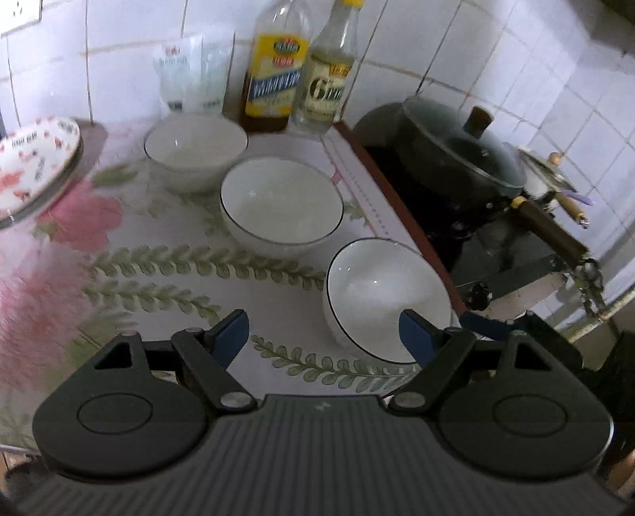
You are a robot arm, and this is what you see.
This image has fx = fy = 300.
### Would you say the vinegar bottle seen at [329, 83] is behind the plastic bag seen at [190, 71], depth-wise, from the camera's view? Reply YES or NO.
YES

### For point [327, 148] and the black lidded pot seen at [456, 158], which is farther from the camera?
When point [327, 148] and the black lidded pot seen at [456, 158] are compared by camera distance, the farther is point [327, 148].

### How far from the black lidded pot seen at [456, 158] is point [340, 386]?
Measured point to point, point [340, 386] and the black lidded pot seen at [456, 158] are 0.321 meters apart.

